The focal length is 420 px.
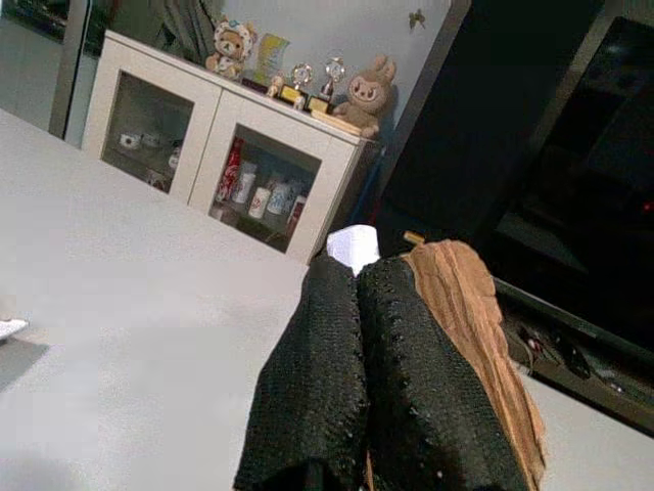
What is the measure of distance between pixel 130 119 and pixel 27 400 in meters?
1.07

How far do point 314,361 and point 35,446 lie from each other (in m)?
0.24

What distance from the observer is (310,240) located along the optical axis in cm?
101.5

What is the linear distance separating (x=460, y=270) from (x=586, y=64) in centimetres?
93.1

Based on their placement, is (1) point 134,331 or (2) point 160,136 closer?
(1) point 134,331

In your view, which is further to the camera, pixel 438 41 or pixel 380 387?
pixel 438 41

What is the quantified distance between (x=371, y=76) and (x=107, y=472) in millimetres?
1160

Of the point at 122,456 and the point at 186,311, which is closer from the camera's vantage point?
the point at 122,456

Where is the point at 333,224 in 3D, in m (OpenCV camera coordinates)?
(0.018, -0.046, 1.072)

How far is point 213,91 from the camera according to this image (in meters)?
1.00

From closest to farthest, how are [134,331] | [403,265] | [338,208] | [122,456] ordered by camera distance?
1. [403,265]
2. [122,456]
3. [134,331]
4. [338,208]

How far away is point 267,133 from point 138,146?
1.469 ft

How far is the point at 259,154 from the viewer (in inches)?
42.32

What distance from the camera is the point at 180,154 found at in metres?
1.07

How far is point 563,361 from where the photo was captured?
3.103 ft

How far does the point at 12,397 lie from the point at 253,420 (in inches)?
10.18

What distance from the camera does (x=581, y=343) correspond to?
1.06 metres

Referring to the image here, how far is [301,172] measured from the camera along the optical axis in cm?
106.0

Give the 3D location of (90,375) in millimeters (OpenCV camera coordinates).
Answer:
(-159, 90, 275)

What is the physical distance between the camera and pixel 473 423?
57 millimetres

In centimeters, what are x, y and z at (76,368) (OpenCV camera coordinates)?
(-16.9, 8.5, 27.6)

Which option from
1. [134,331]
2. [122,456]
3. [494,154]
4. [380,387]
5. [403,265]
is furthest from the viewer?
[494,154]

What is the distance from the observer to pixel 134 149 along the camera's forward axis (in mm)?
1167
